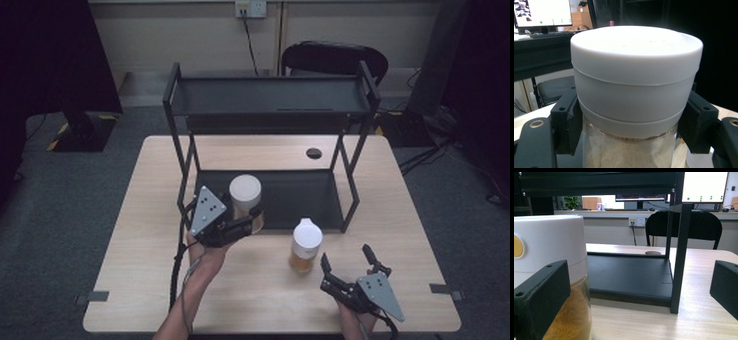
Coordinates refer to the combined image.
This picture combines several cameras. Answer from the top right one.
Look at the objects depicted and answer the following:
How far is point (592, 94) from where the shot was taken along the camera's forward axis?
0.063m

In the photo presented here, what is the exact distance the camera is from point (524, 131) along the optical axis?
60mm

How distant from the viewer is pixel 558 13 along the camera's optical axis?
1.649 metres

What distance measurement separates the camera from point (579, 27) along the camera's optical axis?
201.1cm

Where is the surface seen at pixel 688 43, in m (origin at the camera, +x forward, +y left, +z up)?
(0.066, -0.026, 0.017)

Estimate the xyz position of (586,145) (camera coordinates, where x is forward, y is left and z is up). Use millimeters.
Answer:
(81, 22, -34)

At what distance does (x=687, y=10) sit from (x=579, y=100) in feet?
4.127

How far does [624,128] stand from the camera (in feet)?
0.216

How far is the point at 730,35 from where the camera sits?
3.136ft

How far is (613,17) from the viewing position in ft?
4.754

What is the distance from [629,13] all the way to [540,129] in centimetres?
166.1

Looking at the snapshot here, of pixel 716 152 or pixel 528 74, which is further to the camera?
pixel 528 74

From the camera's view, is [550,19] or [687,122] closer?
[687,122]

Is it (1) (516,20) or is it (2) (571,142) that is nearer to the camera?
(2) (571,142)

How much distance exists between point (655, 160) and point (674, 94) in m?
0.036

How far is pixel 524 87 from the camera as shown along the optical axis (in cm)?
130.4

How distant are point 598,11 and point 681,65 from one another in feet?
5.280
